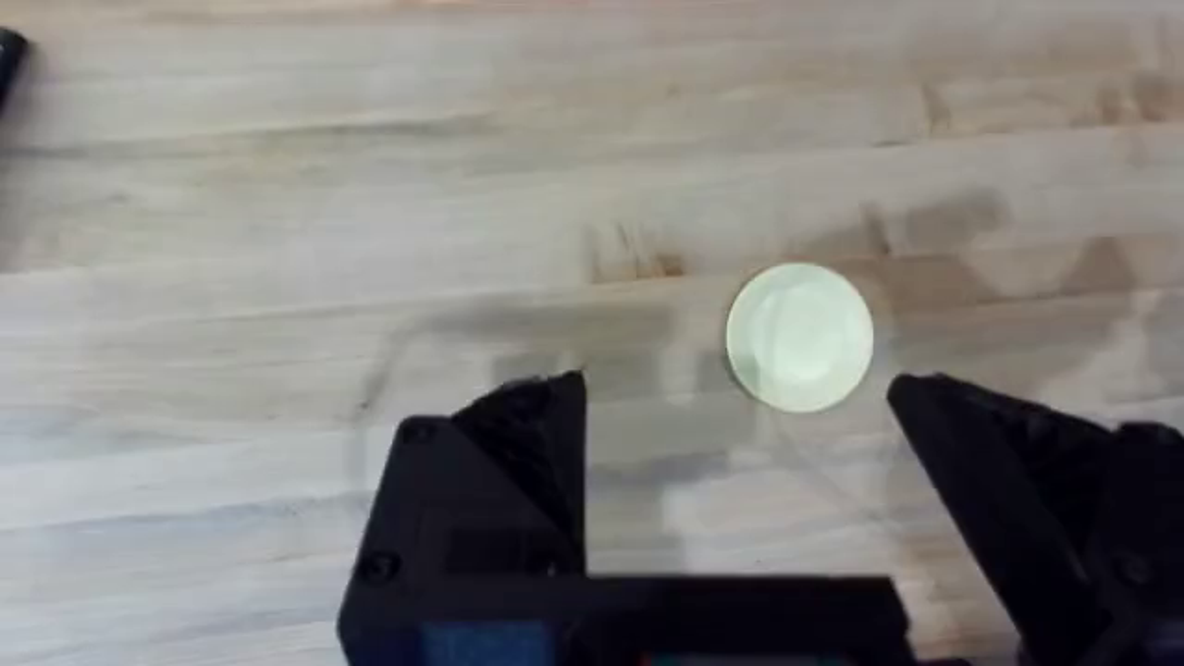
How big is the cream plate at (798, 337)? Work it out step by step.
True size ≈ 11.7 cm
Edges: (724, 337), (874, 337)
Size in pixels = 874 − 724 = 150 px
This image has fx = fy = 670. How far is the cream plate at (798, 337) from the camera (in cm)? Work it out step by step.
Distance = focal length × true size ÷ size in pixels = 670 × 11.7 ÷ 150 = 52.3 cm
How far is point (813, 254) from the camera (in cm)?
52.7
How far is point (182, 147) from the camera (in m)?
0.499
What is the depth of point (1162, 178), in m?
0.547
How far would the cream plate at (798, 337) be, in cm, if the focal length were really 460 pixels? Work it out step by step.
Distance = focal length × true size ÷ size in pixels = 460 × 11.7 ÷ 150 = 35.9 cm
